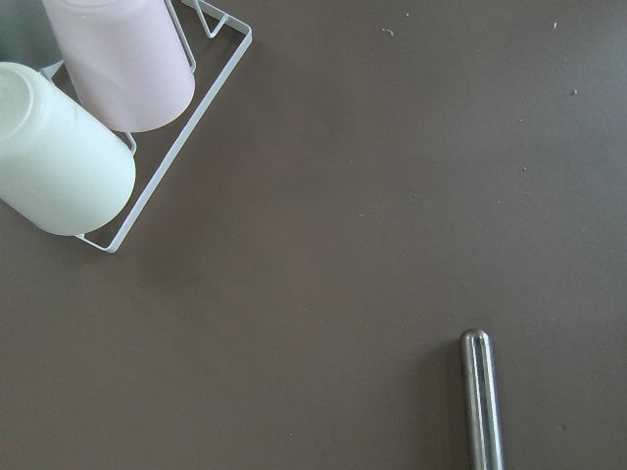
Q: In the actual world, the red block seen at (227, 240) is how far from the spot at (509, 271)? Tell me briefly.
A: The camera can't see the red block from here.
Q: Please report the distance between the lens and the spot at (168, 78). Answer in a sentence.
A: The picture puts the spot at (168, 78) at a depth of 28.2 centimetres.
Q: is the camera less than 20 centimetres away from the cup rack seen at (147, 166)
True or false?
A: False
